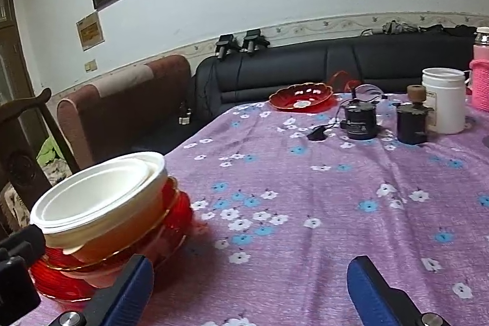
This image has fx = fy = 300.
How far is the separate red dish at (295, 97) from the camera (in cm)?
77.4
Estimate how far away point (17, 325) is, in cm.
22.3
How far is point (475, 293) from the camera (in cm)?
18.0
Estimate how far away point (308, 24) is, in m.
1.590
